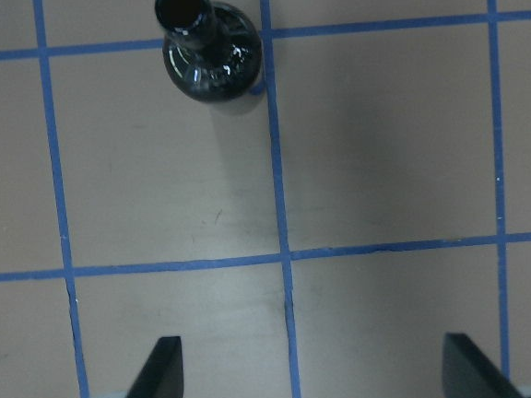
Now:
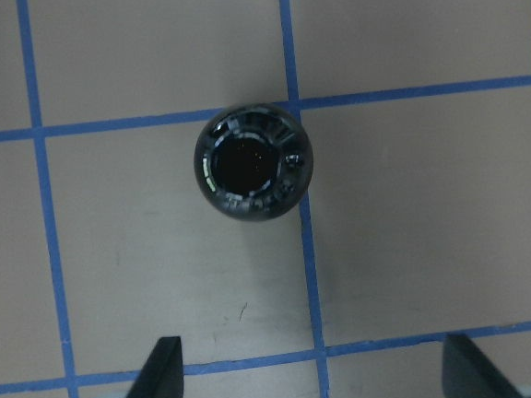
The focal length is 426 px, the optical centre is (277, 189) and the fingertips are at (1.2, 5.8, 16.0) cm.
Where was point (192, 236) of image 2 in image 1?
[175, 148]
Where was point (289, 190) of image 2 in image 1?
[239, 76]
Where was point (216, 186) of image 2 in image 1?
[182, 72]
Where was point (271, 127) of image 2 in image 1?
[228, 21]
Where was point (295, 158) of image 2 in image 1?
[245, 52]
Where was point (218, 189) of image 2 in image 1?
[184, 74]
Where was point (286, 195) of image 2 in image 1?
[236, 80]
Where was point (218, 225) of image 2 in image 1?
[198, 139]
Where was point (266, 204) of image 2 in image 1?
[222, 85]
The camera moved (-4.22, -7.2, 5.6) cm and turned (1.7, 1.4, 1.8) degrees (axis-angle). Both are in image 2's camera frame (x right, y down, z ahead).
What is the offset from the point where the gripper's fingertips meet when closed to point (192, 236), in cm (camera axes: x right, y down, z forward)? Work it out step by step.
Match in image 1: (175, 148)
Lens distortion: small
Corrected for the turn = (175, 148) rotated by (-1.7, -1.4, -1.8) degrees = (163, 164)
Parallax in y = 164 - 236 = -72 px
Pixels from centre = 164 - 189 = -25 px
Depth = (focal length * move down - pixels from centre * move ahead) / parallax = (426 * (-7.2) - (-25) * 5.6) / (-72) = (-3067.2 - (-140)) / (-72) = -2927.2 / (-72) = 40.7 cm
Right of the camera = (x - centre x) * depth / focal length = (192 - 277) * 40.7 / 426 = -8.1 cm
Down from the camera = (y - centre y) * depth / focal length = (236 - 189) * 40.7 / 426 = 4.5 cm
Offset = (right, down, depth) - fingertips = (-8.1, 4.5, 40.7) - (1.2, 5.8, 16.0) = (-9.3, -1.3, 24.7) cm
Between the fingers? no
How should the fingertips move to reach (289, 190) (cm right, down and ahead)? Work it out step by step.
Match in image 1: (239, 76)
Lens distortion: small
Corrected for the turn = (239, 76) rotated by (-1.7, -1.4, -1.8) degrees = (225, 91)
Parallax in y = 91 - 190 = -99 px
Pixels from centre = 91 - 189 = -98 px
Depth = (focal length * move down - pixels from centre * move ahead) / parallax = (426 * (-7.2) - (-98) * 5.6) / (-99) = (-3067.2 - (-548.8)) / (-99) = -2518.4 / (-99) = 25.4 cm
Right of the camera = (x - centre x) * depth / focal length = (289 - 277) * 25.4 / 426 = 0.7 cm
Down from the camera = (y - centre y) * depth / focal length = (190 - 189) * 25.4 / 426 = 0.1 cm
Offset = (right, down, depth) - fingertips = (0.7, 0.1, 25.4) - (1.2, 5.8, 16.0) = (-0.5, -5.7, 9.4) cm
Between the fingers? no
